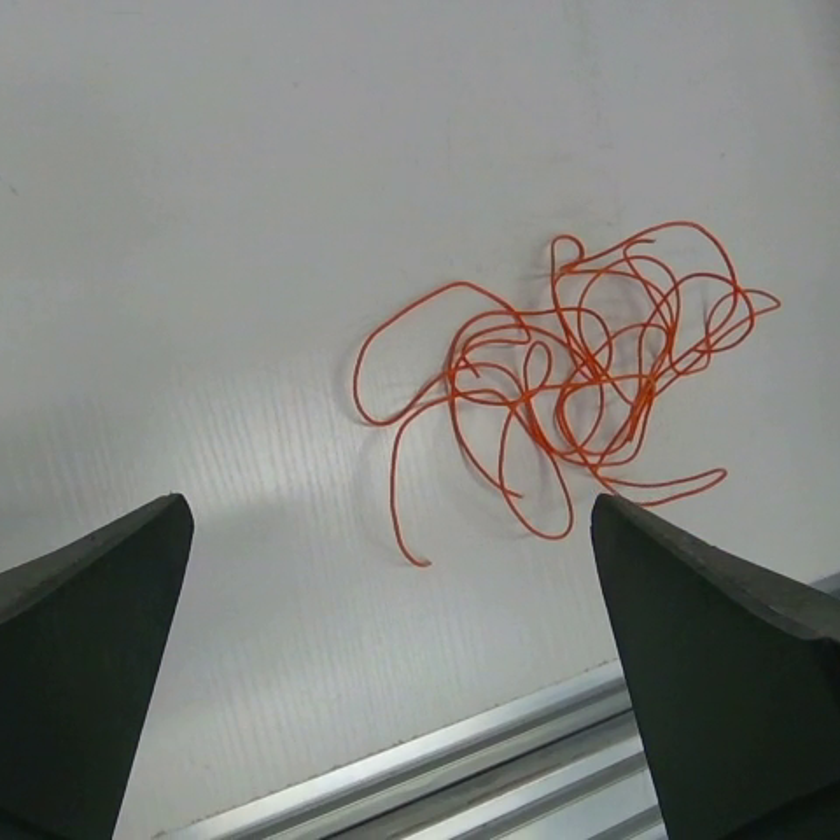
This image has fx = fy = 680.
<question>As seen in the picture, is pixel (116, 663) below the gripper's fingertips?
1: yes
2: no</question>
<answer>1</answer>
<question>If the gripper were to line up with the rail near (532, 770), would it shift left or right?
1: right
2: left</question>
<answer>1</answer>
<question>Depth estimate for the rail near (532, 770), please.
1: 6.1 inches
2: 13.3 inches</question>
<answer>2</answer>
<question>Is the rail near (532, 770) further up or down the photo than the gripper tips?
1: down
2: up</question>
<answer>1</answer>
